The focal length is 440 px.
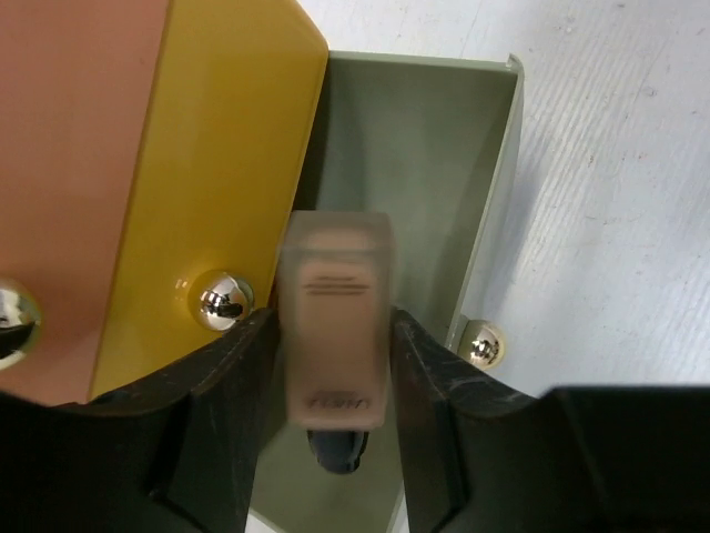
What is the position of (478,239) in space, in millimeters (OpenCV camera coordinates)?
(48, -11, 158)

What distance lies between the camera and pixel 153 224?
12.9 centimetres

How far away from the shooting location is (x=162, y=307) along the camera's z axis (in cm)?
14.0

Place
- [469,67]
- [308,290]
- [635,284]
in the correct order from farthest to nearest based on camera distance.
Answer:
[635,284] → [469,67] → [308,290]

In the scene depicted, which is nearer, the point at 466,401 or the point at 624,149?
the point at 466,401

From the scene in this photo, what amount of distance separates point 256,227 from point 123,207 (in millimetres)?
57

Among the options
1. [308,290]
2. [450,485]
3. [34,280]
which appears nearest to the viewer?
[450,485]

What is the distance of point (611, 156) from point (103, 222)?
0.230m

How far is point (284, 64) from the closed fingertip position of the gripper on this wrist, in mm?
95

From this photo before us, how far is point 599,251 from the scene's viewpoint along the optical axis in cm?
22.3

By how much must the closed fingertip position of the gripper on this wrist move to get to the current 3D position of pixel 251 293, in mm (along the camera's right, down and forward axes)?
(-30, -8, 13)

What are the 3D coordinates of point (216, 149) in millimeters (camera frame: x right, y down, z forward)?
(-43, -40, 142)

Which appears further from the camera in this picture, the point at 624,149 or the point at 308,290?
the point at 624,149

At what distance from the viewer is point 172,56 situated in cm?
11.9

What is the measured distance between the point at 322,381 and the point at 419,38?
22.2cm

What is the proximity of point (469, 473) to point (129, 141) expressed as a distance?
0.112m

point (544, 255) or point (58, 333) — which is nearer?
point (58, 333)

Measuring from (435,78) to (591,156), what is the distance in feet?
0.354

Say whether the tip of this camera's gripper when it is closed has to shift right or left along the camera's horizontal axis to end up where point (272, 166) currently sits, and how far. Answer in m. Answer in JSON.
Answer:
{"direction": "left", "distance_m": 0.023}

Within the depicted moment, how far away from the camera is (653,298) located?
0.213 m

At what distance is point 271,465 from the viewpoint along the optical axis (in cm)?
22.1

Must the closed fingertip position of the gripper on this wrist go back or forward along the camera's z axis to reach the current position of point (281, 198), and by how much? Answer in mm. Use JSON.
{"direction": "forward", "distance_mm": 28}

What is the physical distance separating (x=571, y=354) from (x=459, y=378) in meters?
0.173

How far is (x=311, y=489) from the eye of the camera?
21.2 cm

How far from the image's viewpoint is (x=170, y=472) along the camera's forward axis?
6.6cm

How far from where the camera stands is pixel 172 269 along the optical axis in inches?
5.50

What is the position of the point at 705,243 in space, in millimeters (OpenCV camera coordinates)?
(169, -13, 204)
